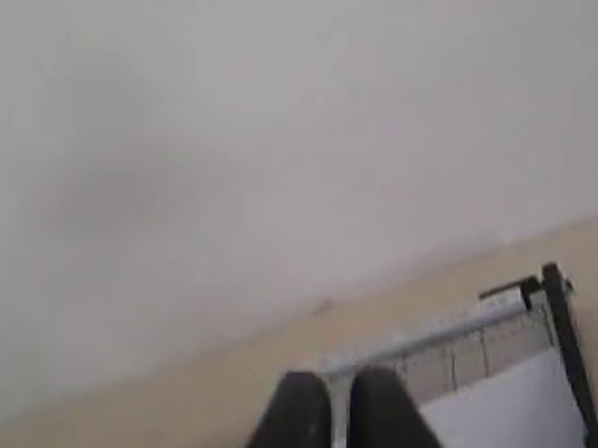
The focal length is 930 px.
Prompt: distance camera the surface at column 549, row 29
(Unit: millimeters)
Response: approx. 638 millimeters

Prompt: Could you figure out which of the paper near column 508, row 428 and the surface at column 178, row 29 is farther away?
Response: the surface at column 178, row 29

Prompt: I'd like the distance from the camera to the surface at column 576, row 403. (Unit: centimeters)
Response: approx. 47.1 centimeters

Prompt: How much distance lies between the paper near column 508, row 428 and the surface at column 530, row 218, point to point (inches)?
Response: approx. 10.4 inches

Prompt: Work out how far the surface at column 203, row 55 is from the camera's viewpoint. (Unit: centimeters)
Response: approx. 68.3 centimeters

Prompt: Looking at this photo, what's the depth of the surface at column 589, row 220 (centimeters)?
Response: approx. 70.4 centimeters

